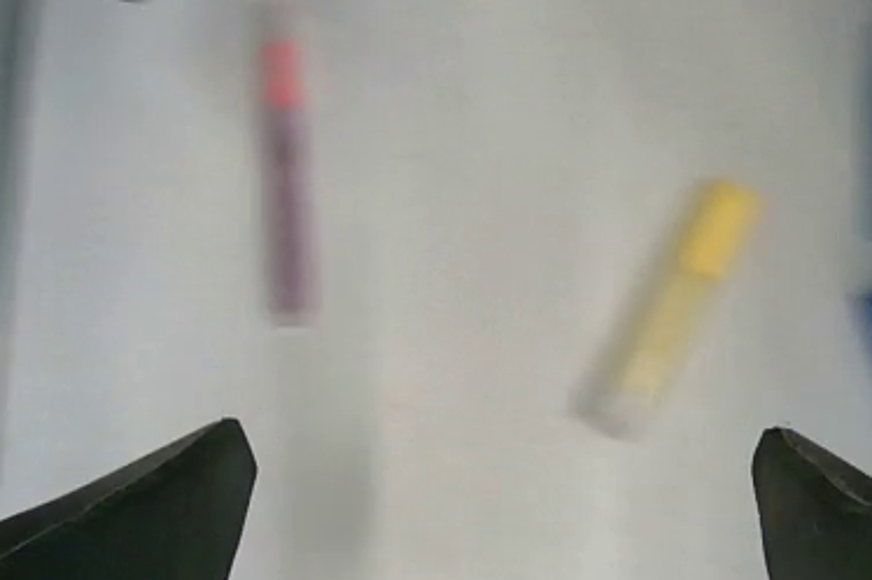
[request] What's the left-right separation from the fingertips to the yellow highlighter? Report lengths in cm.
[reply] 5.1 to the right
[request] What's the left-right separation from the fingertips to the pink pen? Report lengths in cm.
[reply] 8.7 to the left
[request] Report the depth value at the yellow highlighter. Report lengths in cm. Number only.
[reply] 36.2
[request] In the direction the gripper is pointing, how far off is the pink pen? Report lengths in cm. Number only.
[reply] 17.5
